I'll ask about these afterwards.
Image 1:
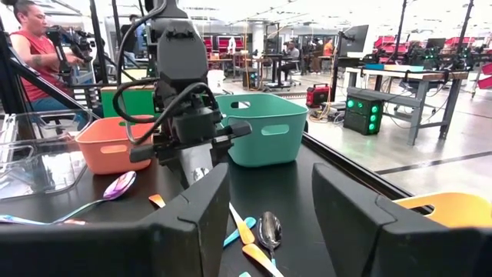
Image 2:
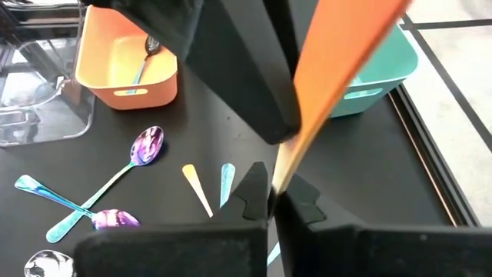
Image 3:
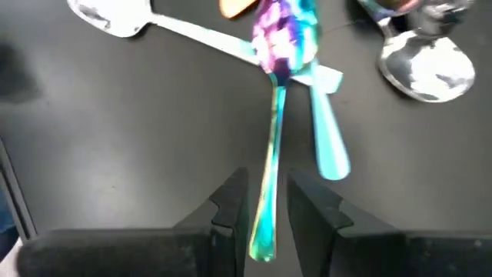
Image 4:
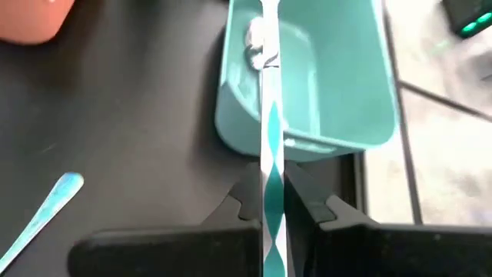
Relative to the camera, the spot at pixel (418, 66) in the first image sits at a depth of 9.5 ft.
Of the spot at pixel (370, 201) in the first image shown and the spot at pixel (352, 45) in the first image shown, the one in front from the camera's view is the spot at pixel (370, 201) in the first image shown.
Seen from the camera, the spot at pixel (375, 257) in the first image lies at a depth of 0.2 ft.
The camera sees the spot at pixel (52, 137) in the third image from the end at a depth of 1.3 ft.
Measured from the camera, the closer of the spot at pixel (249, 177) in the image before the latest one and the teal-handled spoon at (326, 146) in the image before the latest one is the teal-handled spoon at (326, 146) in the image before the latest one.
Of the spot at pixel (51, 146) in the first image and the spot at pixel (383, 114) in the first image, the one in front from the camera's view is the spot at pixel (51, 146) in the first image.
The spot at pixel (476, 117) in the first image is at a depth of 13.8 ft.
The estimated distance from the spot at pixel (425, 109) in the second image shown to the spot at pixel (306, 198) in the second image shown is 6.0 ft.
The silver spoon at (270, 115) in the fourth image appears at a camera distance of 0.3 ft.
